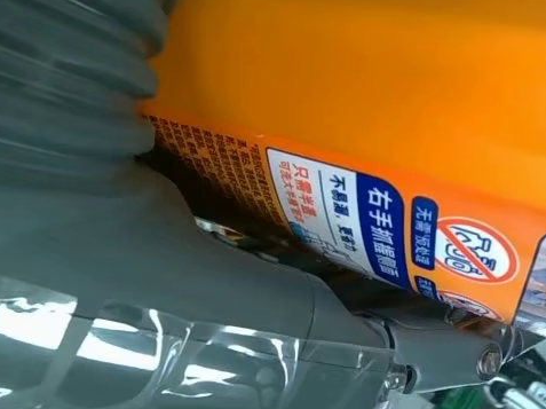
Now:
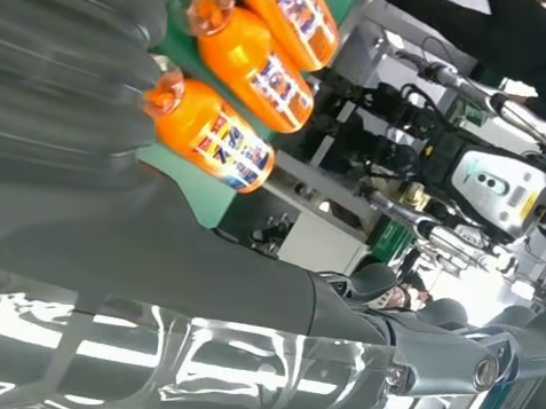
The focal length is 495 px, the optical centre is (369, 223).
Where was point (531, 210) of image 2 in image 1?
out of view
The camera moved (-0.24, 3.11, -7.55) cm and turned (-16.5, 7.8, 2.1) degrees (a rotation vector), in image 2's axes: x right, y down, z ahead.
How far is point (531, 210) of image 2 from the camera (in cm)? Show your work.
Match in image 1: out of view, so can't triangulate
Depth by eye ≈ 173.0 cm
